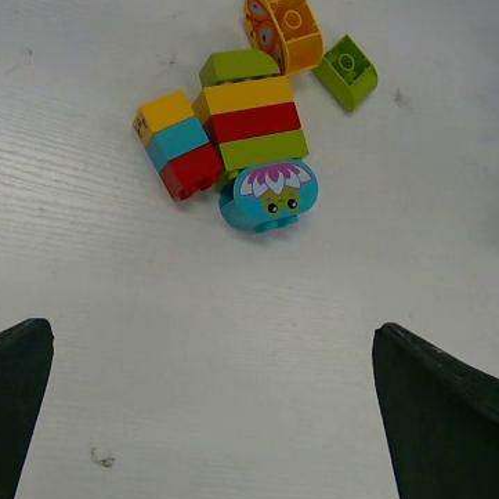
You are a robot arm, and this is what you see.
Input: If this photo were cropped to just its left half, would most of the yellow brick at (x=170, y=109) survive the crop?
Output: yes
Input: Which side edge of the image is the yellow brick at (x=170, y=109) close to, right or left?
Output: left
